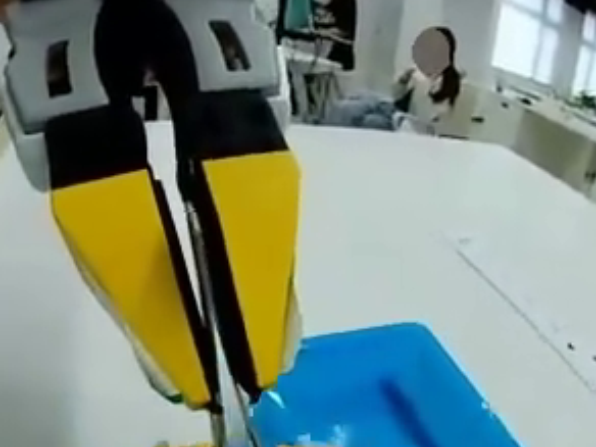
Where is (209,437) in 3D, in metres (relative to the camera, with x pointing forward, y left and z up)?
(0.227, 0.050, -0.125)

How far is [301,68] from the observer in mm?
2224

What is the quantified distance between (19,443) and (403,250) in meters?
0.41

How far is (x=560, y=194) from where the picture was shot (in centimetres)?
82.8

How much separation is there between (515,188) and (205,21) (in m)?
0.80

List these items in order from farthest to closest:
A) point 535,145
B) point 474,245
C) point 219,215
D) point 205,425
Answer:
point 535,145
point 474,245
point 205,425
point 219,215

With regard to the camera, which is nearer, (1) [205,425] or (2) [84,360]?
(1) [205,425]

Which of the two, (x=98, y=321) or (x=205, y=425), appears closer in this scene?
(x=205, y=425)

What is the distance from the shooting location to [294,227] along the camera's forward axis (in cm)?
8.6

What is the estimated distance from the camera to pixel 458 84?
2164mm

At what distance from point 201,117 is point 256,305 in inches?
1.81

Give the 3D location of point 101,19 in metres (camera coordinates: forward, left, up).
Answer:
(0.112, 0.058, 0.064)

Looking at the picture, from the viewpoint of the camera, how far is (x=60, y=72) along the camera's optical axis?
9.6 cm

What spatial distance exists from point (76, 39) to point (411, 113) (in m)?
2.29

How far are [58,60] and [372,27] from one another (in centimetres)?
490.1

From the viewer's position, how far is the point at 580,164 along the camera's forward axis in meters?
2.70

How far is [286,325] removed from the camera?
0.08 meters

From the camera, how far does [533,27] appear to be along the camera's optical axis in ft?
15.20

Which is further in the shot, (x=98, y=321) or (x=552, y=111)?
(x=552, y=111)

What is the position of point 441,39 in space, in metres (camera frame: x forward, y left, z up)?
(2.090, -0.790, 0.990)

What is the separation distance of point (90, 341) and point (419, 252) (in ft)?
1.16

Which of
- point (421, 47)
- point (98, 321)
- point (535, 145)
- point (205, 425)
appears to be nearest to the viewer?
point (205, 425)

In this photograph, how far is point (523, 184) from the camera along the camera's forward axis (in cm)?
82.7
